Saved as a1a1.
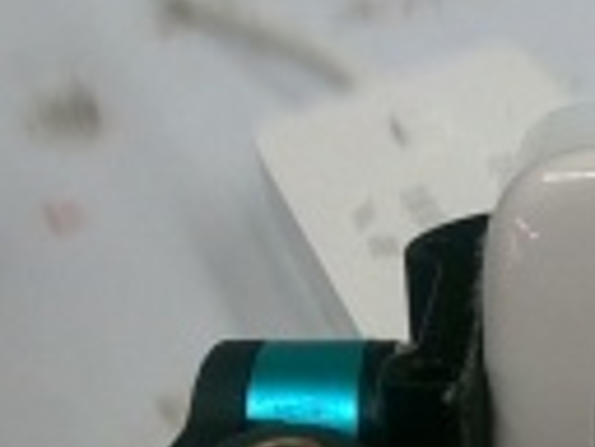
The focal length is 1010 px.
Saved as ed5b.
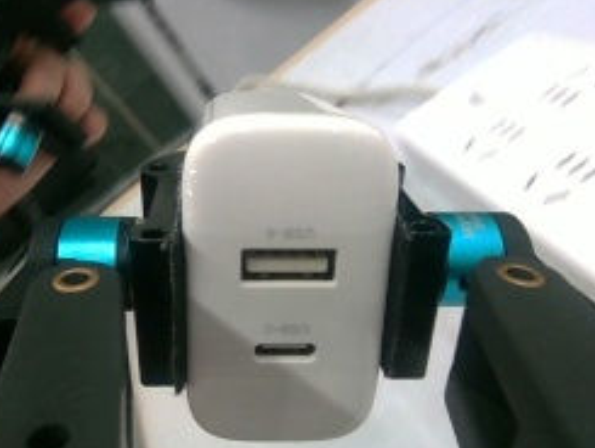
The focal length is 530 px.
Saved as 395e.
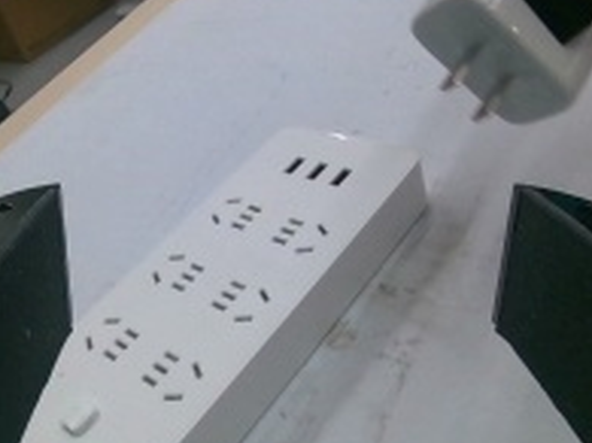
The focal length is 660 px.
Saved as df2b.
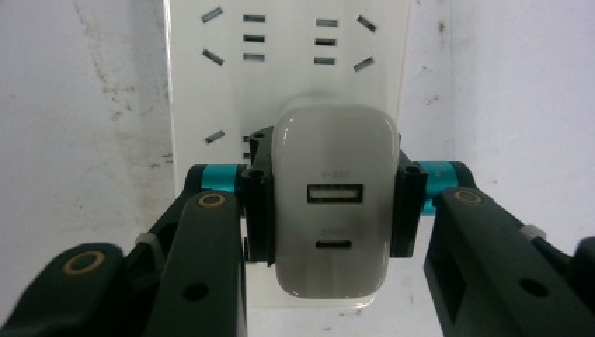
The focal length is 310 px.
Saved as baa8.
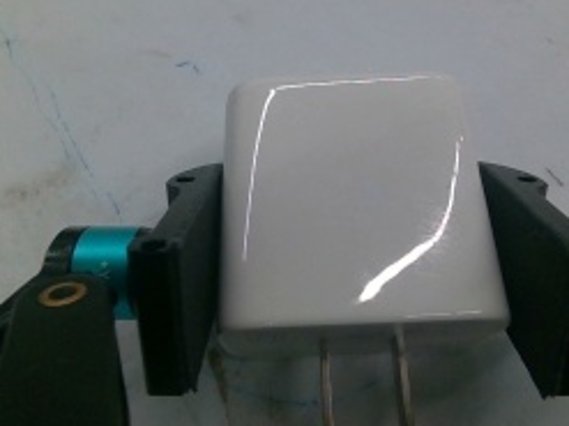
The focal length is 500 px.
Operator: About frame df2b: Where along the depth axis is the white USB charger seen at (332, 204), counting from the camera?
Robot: 6.3 cm
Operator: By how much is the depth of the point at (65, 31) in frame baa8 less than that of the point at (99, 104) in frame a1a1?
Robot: 25.0 cm
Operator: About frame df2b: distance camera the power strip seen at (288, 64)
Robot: 10.9 cm
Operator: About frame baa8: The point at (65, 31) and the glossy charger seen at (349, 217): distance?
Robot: 10.9 cm
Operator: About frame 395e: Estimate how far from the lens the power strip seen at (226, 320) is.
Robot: 26.4 cm
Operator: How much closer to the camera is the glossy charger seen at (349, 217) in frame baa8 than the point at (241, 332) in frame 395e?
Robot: 17.7 cm
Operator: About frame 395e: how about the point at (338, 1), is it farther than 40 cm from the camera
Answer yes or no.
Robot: yes
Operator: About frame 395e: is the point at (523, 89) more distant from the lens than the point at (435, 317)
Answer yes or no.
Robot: no
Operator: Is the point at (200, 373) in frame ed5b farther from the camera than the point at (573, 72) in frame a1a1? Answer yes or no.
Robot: no
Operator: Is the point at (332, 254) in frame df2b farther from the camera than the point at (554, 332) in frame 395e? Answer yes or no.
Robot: no
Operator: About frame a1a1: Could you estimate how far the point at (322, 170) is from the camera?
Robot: 29.0 cm
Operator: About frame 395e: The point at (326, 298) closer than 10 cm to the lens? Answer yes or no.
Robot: no
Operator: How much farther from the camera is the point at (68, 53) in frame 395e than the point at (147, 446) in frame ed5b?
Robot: 232.7 cm
